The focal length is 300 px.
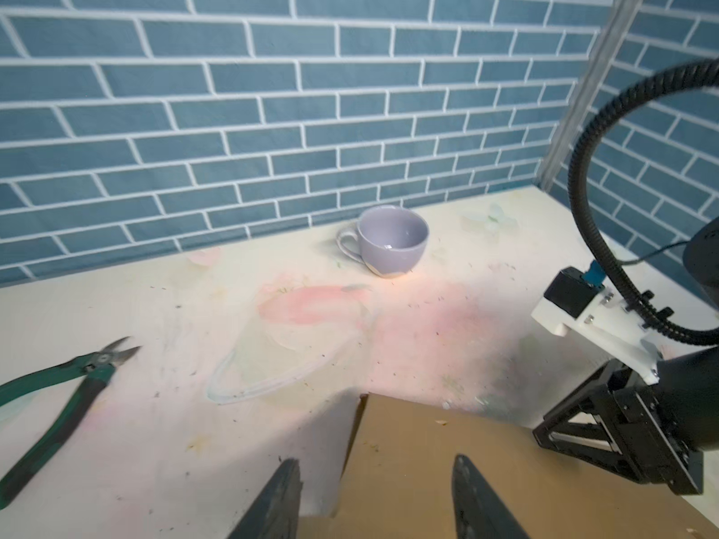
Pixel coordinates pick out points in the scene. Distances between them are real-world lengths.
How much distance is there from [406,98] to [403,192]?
0.183 metres

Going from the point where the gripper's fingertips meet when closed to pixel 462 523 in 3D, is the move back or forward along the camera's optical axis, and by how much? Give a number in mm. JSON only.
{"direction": "back", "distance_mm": 18}

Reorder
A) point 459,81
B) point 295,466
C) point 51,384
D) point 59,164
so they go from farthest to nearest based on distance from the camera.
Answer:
point 459,81, point 59,164, point 51,384, point 295,466

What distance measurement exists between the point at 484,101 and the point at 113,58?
0.616m

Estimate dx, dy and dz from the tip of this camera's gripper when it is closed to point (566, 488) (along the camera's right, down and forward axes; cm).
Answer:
(14.8, 9.5, 11.4)

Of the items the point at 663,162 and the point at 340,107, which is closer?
the point at 340,107

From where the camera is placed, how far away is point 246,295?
1.553 feet

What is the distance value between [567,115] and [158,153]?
0.876m

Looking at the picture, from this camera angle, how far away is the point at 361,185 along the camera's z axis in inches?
25.50

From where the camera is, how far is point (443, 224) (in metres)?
0.633

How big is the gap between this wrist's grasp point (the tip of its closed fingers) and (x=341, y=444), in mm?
266

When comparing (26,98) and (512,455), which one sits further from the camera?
(26,98)

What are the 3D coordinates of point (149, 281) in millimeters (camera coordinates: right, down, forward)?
(-327, 19, 491)

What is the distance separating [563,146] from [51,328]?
106.5cm

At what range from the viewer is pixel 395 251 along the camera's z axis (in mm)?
458

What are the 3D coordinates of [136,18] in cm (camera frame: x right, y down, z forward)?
(-26.1, -27.7, 39.0)

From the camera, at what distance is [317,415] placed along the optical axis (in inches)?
13.68

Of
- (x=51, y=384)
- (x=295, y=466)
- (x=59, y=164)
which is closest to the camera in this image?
(x=295, y=466)

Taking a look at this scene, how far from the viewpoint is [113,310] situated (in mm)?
450

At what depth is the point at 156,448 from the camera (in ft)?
1.053

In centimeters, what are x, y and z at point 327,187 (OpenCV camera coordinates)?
(-6.3, -15.1, 62.0)

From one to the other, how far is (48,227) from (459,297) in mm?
631

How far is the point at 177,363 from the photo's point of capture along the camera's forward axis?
0.392m

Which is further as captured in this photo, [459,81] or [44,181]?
[459,81]

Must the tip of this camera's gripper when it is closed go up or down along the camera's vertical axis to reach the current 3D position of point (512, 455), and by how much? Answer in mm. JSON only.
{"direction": "down", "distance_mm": 89}

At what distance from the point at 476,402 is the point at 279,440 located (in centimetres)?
23.7

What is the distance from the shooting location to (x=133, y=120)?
17.41 inches
